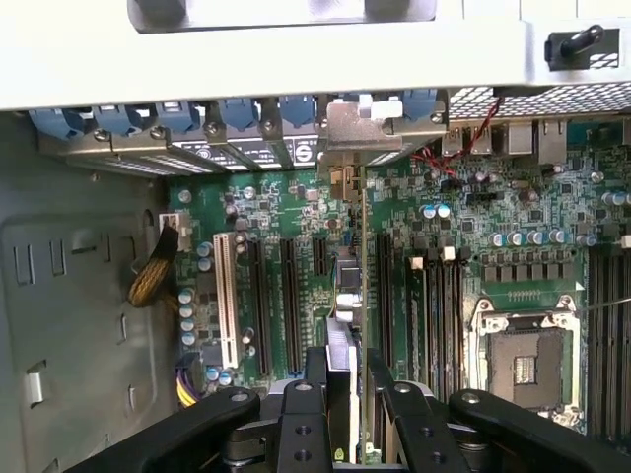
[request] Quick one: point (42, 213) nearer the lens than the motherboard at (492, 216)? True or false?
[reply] True
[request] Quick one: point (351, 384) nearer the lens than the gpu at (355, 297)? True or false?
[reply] True
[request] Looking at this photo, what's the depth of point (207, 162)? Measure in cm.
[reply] 19.3 cm
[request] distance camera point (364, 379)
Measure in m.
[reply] 0.127 m
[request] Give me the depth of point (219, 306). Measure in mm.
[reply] 244 mm
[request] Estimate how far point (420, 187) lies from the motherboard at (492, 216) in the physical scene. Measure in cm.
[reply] 5.1 cm
